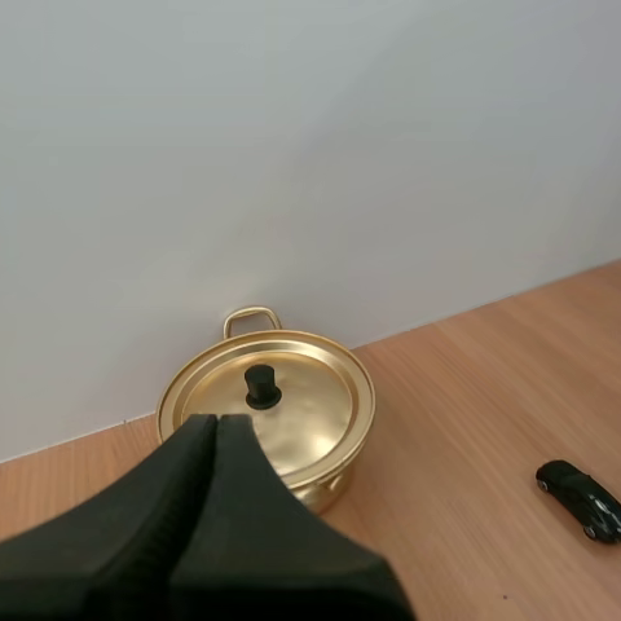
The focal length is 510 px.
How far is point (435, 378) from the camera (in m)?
0.49
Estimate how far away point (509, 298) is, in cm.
58.4
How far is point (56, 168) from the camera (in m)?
0.35
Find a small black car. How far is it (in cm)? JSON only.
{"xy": [606, 520], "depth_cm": 33.4}
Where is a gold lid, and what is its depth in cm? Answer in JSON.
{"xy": [312, 432], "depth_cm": 36.2}
